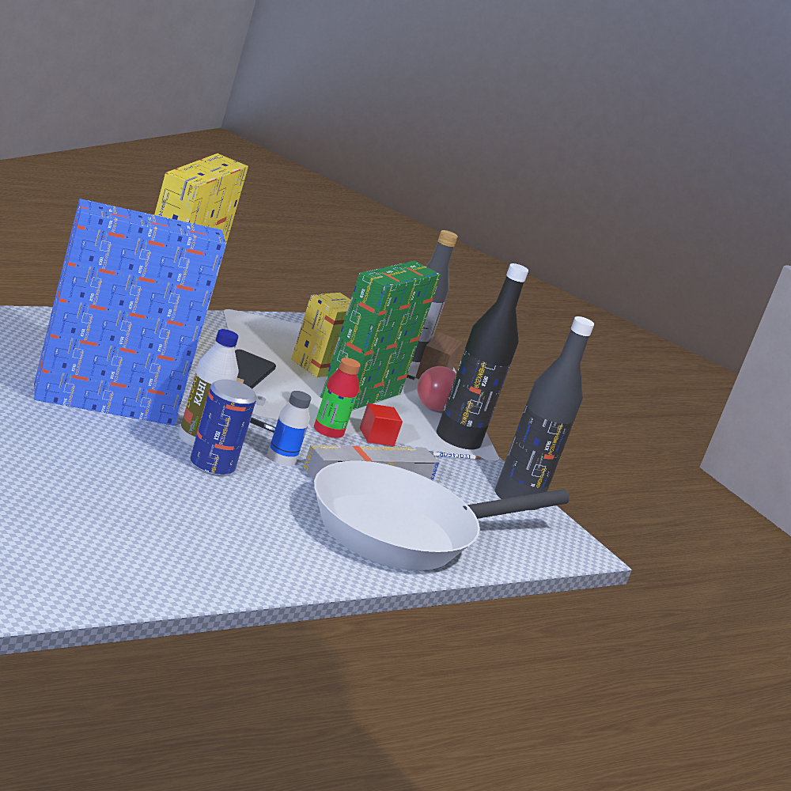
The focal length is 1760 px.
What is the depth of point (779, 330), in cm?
501.2
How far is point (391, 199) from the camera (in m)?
6.662
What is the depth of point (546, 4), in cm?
620.0
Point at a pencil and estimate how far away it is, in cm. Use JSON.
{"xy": [455, 456], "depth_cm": 273.8}
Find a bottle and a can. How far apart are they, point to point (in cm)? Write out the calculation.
Bottle: pixel (338, 399), depth ≈ 264.7 cm
Can: pixel (223, 427), depth ≈ 241.3 cm
Offset in the image plane ≈ 15.5 cm
Depth offset = 264.7 - 241.3 = 23.4 cm
Total distance = sqrt(offset in the image plane^2 + depth offset^2) = sqrt(15.5^2 + 23.4^2) = 28.1 cm
